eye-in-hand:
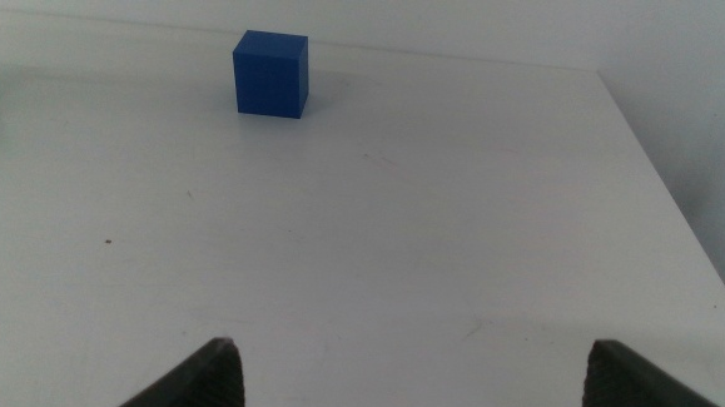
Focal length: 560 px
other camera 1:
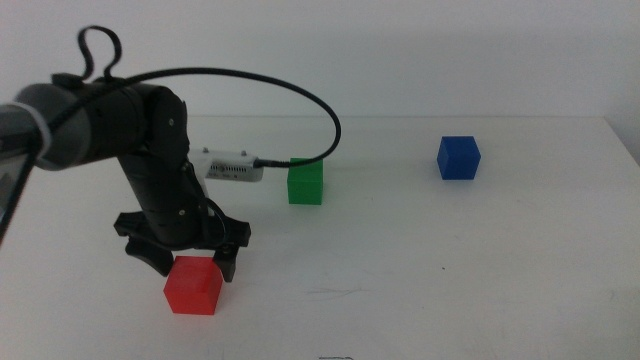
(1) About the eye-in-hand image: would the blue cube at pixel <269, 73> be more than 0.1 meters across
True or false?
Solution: False
